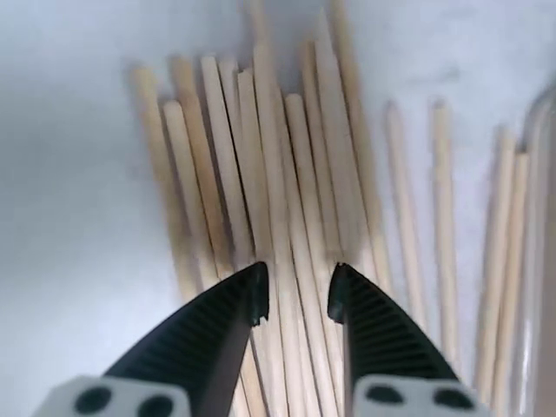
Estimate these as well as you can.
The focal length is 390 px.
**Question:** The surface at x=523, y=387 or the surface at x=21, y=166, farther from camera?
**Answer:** the surface at x=523, y=387

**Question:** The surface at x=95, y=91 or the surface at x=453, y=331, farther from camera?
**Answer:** the surface at x=453, y=331

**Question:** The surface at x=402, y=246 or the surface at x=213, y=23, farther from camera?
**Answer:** the surface at x=402, y=246

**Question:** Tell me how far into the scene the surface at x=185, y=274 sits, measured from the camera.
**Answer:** approximately 133mm

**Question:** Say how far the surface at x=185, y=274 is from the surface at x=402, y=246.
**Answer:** approximately 78mm

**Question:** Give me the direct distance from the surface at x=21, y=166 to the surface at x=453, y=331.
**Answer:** approximately 160mm

